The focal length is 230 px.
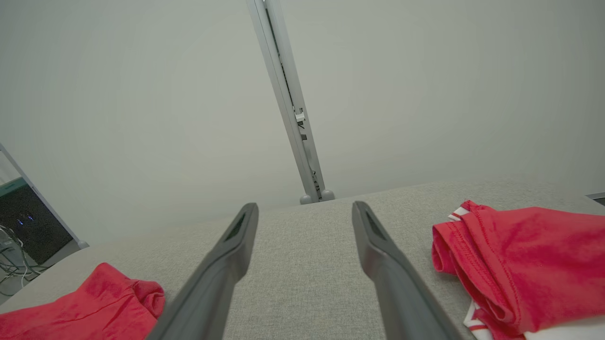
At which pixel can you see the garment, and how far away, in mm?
(84, 307), 237 mm

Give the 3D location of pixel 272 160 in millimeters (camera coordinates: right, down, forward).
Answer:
(-91, -84, 695)

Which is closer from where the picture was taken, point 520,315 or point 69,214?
point 520,315

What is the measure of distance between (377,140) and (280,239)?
0.43 metres

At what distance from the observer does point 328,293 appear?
244mm

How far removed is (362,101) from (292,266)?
47.8 cm

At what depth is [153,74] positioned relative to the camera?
1.980ft

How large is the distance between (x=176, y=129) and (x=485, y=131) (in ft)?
2.79

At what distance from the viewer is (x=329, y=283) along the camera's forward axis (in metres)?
0.25

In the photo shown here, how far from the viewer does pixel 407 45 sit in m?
0.53

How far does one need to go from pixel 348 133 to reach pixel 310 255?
1.422 feet

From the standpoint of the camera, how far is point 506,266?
0.19 meters

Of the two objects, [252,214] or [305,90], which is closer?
[252,214]

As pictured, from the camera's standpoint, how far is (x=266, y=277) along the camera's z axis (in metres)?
0.28

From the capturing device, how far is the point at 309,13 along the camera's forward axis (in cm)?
52.3

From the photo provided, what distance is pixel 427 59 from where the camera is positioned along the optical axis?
0.54m

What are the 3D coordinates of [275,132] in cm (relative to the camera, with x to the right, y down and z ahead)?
(-7.5, -15.8, 65.5)

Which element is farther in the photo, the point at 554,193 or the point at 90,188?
the point at 90,188
